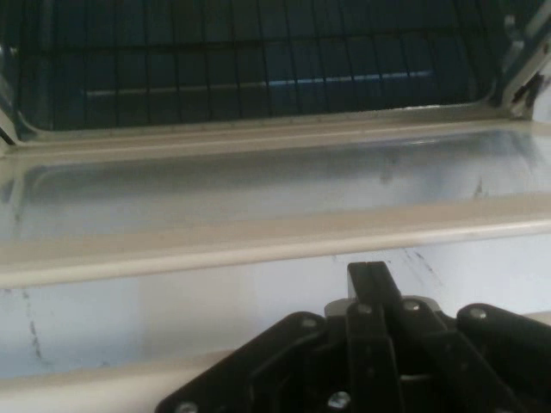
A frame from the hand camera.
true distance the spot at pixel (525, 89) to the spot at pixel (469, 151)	7.1 centimeters
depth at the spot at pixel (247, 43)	45.0 centimeters
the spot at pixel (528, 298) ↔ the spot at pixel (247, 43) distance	30.5 centimeters
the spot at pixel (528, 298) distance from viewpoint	39.7 centimeters
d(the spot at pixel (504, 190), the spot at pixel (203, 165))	24.9 centimeters
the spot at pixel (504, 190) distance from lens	43.4 centimeters
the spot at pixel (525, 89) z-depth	39.2 centimeters
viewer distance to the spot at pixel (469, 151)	44.7 centimeters
